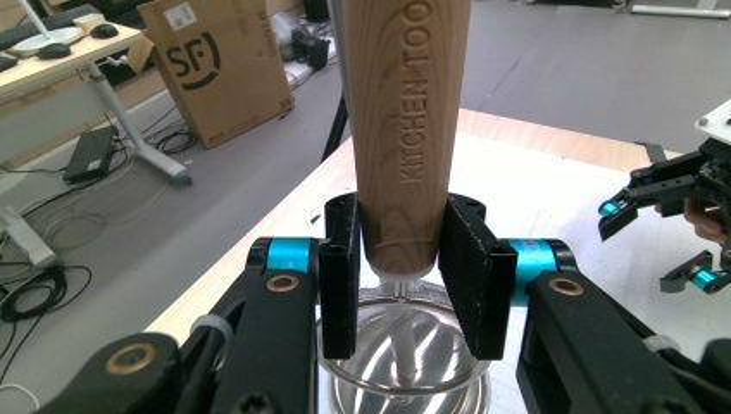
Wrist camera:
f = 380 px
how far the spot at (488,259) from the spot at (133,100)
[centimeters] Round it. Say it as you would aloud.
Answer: two hundred sixty-seven centimetres
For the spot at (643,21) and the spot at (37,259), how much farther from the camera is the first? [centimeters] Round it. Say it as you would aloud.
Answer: ninety-eight centimetres
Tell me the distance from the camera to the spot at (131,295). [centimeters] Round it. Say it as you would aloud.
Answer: one hundred twenty-five centimetres
